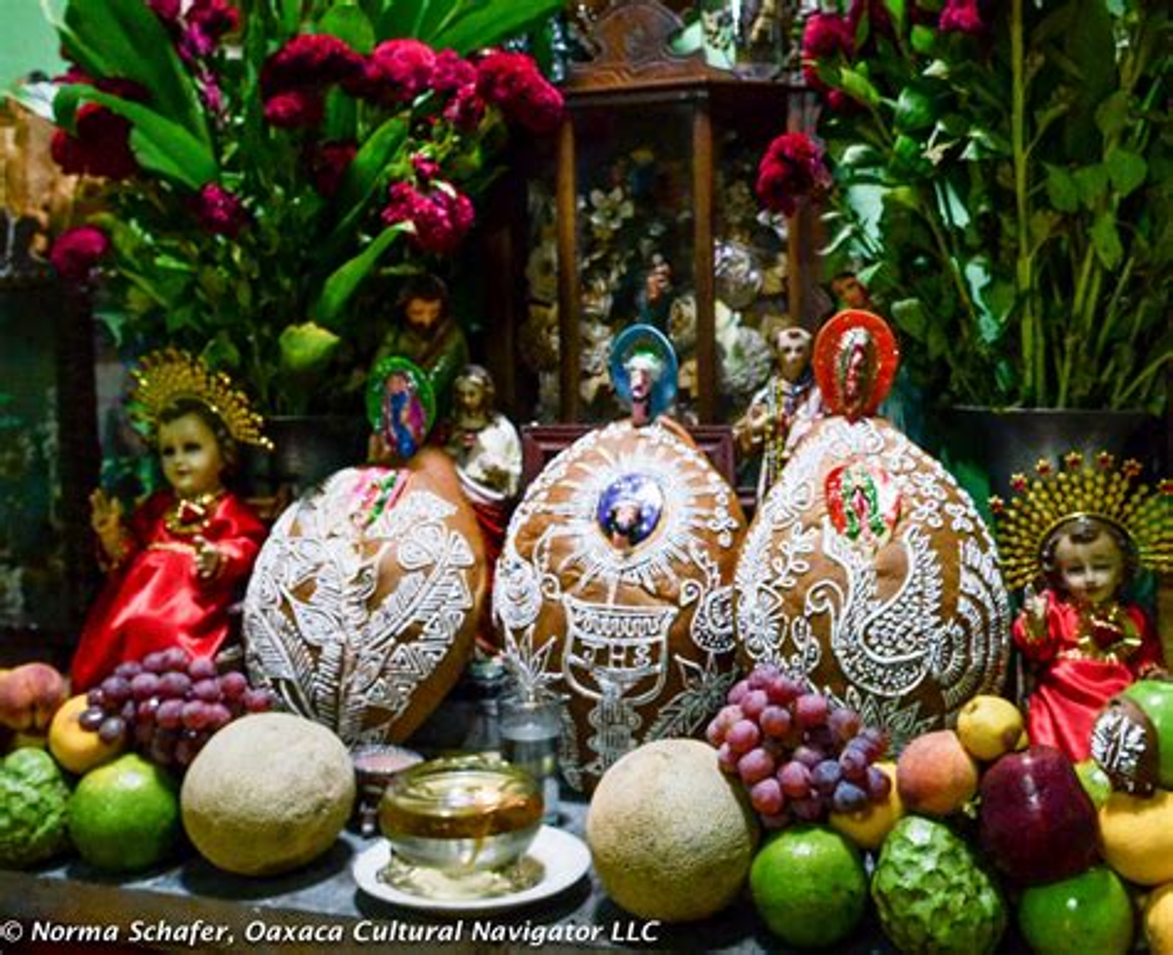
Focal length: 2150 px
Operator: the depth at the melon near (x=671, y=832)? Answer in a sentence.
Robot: The range from the camera to the melon near (x=671, y=832) is 159.7 cm.
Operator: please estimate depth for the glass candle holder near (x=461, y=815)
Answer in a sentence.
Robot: The camera is separated from the glass candle holder near (x=461, y=815) by 164.6 cm.
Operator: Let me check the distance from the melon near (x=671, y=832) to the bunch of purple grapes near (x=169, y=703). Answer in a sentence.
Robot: The actual distance between the melon near (x=671, y=832) and the bunch of purple grapes near (x=169, y=703) is close to 44.5 cm.
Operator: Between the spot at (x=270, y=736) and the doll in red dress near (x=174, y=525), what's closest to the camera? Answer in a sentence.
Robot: Looking at the spot at (x=270, y=736) and the doll in red dress near (x=174, y=525), what sits nearer the lens is the spot at (x=270, y=736).
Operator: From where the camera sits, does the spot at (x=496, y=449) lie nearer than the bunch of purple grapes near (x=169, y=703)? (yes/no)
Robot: No
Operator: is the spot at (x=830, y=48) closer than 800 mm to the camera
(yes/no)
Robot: No
